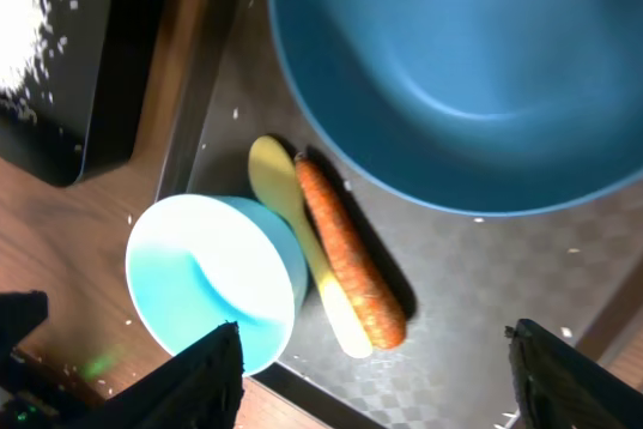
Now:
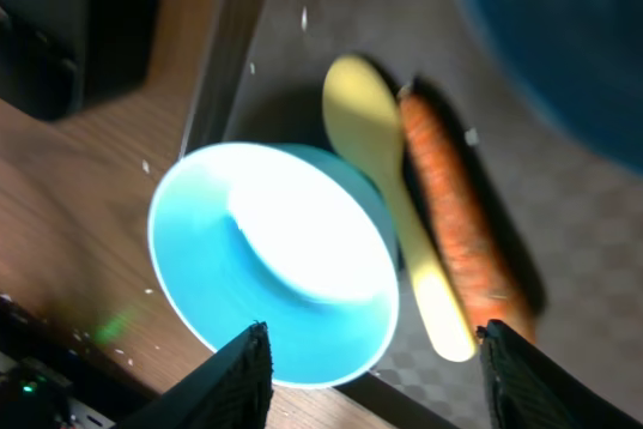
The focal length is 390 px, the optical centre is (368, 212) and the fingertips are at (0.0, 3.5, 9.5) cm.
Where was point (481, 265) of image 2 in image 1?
[355, 273]
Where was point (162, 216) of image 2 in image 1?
[135, 251]
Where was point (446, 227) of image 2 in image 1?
[330, 247]
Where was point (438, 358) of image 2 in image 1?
[349, 358]
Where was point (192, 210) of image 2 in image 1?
[158, 246]
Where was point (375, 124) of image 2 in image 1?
[282, 179]
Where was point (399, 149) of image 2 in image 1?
[300, 195]
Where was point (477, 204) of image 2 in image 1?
[351, 229]
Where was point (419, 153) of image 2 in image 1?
[309, 197]
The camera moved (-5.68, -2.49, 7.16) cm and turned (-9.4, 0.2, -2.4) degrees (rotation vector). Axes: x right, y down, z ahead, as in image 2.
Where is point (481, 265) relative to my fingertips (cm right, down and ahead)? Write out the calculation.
In image 1: (355, 273)
Lens distortion: small
With the camera's turn undone = (355, 273) rotated by (9.4, -0.2, 2.4) degrees = (353, 208)
Parallax in x = 353 − 481 = -128 px
Pixels from centre = 353 − 368 = -15 px
Depth = (focal length × move right − pixels from centre × move ahead) / parallax = (390 × (-5.68) − (-15) × 7.16) / (-128) = (-2215.2 − (-107.4)) / (-128) = -2107.8 / (-128) = 16.5 cm
Right of the camera = (x − centre x) × depth / focal length = (481 − 368) × 16.5 / 390 = 4.8 cm
Down from the camera = (y − centre y) × depth / focal length = (265 − 212) × 16.5 / 390 = 2.2 cm
Offset = (right, down, depth) − fingertips = (4.8, 2.2, 16.5) − (0.0, 3.5, 9.5) = (4.8, -1.3, 7.0) cm
Between the fingers? no
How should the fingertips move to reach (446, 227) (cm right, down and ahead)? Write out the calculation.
In image 1: (330, 247)
Lens distortion: small
With the camera's turn undone = (330, 247) rotated by (9.4, -0.2, 2.4) degrees = (329, 181)
Parallax in x = 329 − 446 = -117 px
Pixels from centre = 329 − 368 = -39 px
Depth = (focal length × move right − pixels from centre × move ahead) / parallax = (390 × (-5.68) − (-39) × 7.16) / (-117) = (-2215.2 − (-279.24)) / (-117) = -1935.96 / (-117) = 16.5 cm
Right of the camera = (x − centre x) × depth / focal length = (446 − 368) × 16.5 / 390 = 3.3 cm
Down from the camera = (y − centre y) × depth / focal length = (227 − 212) × 16.5 / 390 = 0.6 cm
Offset = (right, down, depth) − fingertips = (3.3, 0.6, 16.5) − (0.0, 3.5, 9.5) = (3.3, -2.9, 7.0) cm
Between the fingers? no
